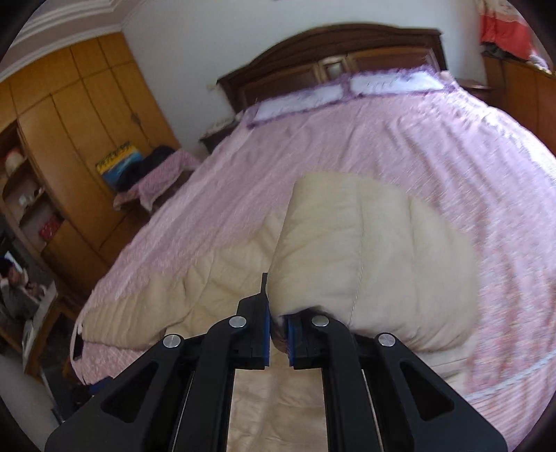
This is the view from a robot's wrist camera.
**Question:** What depth does the camera see the spot at pixel (210, 76) at, in mm?
**Answer:** Depth: 1674 millimetres.

**Question:** In terms of depth, which comes first from the camera: the spot at pixel (241, 283) or the spot at pixel (358, 136)?
**Answer:** Pretty sure it's the spot at pixel (241, 283).

**Question:** Tell me how far into the scene the spot at pixel (113, 297) sits, measured from the camera. I need it in mm.
**Answer:** That's 482 millimetres.

**Question:** Quick check: how far is the spot at pixel (358, 136) from the spot at pixel (238, 344), in mm?
**Answer:** I get 738 millimetres.

**Question:** Tell me how far into the scene the spot at pixel (195, 240) sits, measured from the camera. I need it in mm.
**Answer:** I'd estimate 538 millimetres.

